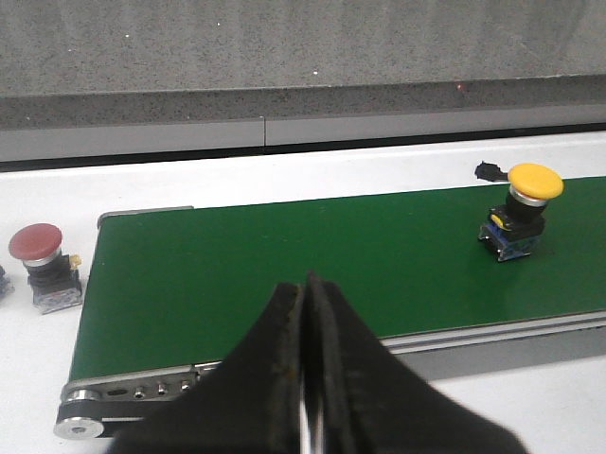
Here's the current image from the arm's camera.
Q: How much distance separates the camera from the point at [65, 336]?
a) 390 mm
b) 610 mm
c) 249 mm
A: a
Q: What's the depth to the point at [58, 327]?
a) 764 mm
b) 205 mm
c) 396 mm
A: c
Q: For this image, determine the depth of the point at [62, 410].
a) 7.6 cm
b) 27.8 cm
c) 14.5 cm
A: b
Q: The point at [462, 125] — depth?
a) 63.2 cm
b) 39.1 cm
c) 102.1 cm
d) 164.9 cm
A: a
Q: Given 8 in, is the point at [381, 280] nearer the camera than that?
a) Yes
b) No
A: b
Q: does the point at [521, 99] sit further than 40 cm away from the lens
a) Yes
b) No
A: a
